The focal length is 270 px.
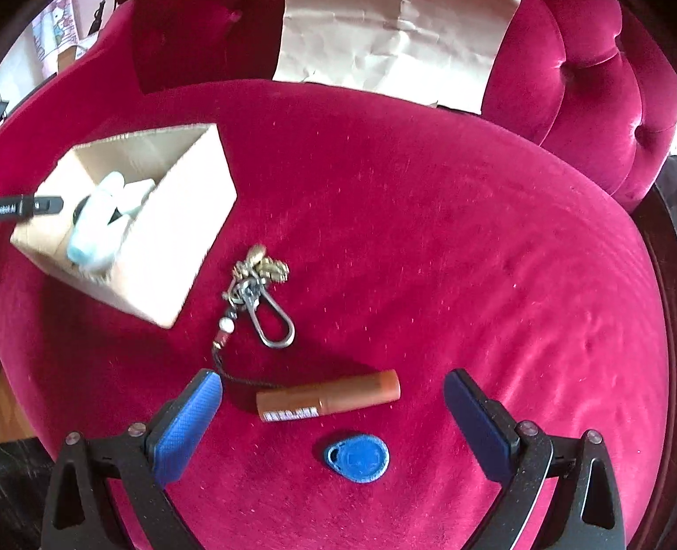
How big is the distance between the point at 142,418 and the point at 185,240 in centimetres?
12.1

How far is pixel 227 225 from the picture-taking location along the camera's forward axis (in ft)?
0.629

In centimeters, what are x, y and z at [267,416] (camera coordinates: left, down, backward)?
(3.7, 7.3, -12.4)

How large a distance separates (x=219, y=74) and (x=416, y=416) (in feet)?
1.888

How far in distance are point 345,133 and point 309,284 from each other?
170 millimetres

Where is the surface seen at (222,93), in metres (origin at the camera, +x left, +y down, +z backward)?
(0.172, -0.278, -0.316)

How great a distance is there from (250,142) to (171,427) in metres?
0.257

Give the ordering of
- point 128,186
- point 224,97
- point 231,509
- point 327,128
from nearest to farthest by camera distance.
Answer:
point 231,509, point 128,186, point 327,128, point 224,97

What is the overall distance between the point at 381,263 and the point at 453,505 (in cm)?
16.8

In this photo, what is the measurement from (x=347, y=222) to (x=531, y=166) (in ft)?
0.843

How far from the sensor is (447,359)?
0.498 ft

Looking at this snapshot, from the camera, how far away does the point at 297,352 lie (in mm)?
151

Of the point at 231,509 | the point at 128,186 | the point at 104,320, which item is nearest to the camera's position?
the point at 231,509

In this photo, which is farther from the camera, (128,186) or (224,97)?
(224,97)

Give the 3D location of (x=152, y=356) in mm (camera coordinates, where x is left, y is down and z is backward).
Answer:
(123, 51, -143)

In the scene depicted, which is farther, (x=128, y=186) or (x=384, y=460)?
(x=128, y=186)

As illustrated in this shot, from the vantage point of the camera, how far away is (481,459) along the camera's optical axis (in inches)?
2.63

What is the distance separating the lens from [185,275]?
156mm

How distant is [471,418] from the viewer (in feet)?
0.261

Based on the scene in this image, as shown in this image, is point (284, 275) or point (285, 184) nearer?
point (284, 275)

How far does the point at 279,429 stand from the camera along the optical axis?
0.131m

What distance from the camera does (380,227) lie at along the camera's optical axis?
0.633 feet

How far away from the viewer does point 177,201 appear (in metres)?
0.131
